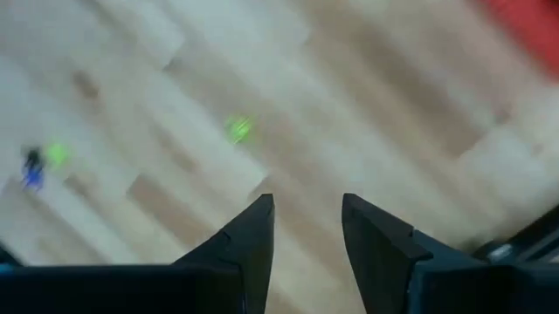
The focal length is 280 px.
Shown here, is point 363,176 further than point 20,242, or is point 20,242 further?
point 20,242

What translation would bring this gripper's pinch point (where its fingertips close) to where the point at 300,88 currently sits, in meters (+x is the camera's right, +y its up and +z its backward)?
(0.004, 0.081, -0.149)

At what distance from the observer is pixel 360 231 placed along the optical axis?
0.282ft

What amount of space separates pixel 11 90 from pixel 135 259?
231 millimetres

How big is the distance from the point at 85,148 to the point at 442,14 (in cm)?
37.2

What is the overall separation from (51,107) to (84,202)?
11.1cm

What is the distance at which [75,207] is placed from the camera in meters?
0.330

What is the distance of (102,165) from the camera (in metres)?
0.311

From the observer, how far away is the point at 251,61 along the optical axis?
260 millimetres

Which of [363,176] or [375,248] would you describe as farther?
[363,176]

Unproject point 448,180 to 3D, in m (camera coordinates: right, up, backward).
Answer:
(0.149, -0.020, -0.256)

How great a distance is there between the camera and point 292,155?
0.274m

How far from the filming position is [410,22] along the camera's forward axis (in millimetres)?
232

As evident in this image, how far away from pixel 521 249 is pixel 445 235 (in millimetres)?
57

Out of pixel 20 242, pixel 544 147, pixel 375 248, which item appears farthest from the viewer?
pixel 20 242

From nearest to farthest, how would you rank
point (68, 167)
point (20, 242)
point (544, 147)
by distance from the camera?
1. point (544, 147)
2. point (68, 167)
3. point (20, 242)

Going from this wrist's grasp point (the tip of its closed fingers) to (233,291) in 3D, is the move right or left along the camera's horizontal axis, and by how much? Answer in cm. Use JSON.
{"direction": "left", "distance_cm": 2.0}

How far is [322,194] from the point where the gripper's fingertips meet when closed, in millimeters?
172

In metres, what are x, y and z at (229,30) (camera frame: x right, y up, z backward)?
(-0.049, 0.116, -0.257)

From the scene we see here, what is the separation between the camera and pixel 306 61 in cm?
25.2

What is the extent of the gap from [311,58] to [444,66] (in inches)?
4.38

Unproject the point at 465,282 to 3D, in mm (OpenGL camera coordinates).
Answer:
(28, -20, -44)

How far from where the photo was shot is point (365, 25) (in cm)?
23.8

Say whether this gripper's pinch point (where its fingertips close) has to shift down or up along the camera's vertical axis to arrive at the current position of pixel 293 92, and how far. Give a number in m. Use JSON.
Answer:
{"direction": "up", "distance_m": 0.078}

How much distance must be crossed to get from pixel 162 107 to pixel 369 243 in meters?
0.262

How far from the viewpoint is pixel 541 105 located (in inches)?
9.06
